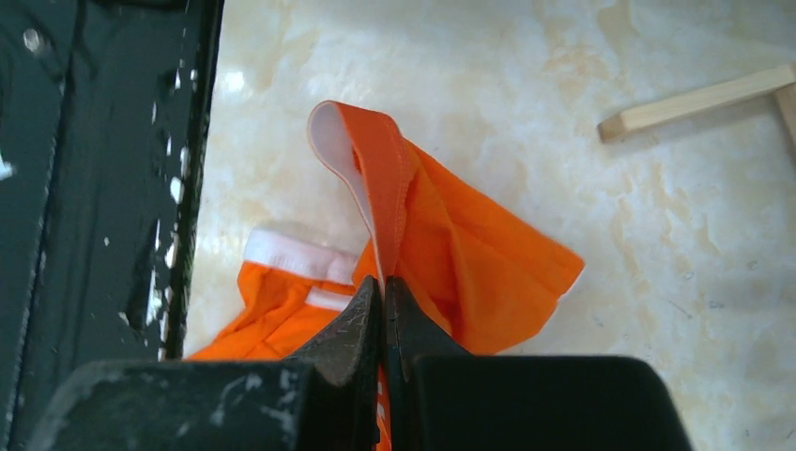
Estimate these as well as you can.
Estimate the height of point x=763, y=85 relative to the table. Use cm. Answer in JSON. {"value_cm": 2.4}
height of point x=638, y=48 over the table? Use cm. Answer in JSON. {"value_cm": 0.0}
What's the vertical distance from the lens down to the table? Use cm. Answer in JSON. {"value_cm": 22.3}
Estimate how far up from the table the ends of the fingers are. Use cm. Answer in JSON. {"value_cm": 7.4}
